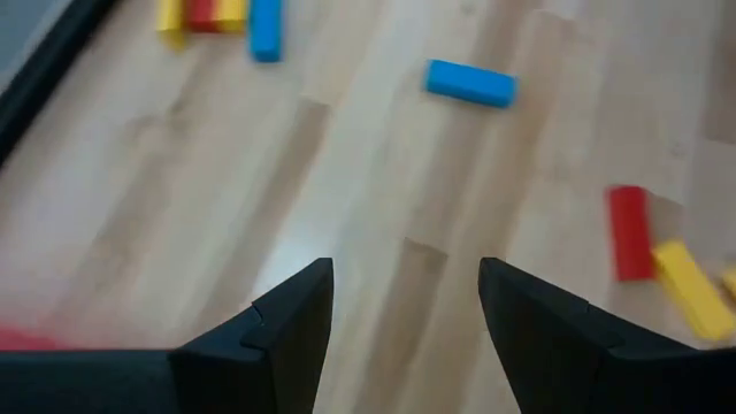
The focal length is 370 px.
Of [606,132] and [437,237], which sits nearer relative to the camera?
[437,237]

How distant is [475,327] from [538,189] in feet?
0.42

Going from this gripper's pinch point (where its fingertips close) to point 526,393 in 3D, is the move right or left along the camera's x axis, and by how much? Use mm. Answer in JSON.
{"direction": "right", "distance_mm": 23}

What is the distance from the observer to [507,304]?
0.277ft

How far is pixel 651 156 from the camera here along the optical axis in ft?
1.07

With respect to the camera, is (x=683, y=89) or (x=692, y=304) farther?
(x=683, y=89)

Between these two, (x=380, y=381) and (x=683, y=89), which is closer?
(x=380, y=381)

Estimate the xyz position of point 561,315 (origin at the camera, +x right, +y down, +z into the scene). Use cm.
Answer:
(3.5, 2.0, 6.9)

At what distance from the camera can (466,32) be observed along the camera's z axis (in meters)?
0.35

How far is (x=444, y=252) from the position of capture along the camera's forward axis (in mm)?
297

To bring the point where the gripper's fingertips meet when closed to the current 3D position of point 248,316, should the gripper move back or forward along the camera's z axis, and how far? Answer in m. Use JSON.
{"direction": "back", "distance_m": 0.041}

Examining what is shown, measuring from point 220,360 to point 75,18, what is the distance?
402mm

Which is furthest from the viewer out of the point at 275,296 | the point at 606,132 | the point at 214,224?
the point at 606,132

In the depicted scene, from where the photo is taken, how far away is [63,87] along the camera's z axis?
315mm

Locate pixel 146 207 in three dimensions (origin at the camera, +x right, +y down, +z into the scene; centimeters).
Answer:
(-17.9, -0.2, 29.4)

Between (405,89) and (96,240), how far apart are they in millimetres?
281

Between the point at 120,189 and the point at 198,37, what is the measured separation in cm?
15.1

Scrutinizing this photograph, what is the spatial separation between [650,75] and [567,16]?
0.312 ft

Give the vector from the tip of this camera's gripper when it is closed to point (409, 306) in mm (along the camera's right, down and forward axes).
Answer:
(19, 55, 176)

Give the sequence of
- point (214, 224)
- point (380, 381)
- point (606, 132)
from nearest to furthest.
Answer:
point (380, 381)
point (214, 224)
point (606, 132)

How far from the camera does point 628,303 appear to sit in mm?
295

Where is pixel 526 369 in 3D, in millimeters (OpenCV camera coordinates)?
(33, 34, 78)

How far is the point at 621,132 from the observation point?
0.33m

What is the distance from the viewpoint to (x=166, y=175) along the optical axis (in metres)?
0.30

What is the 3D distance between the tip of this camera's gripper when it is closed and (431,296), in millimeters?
189

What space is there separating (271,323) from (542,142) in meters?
0.32

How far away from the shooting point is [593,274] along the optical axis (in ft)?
0.98
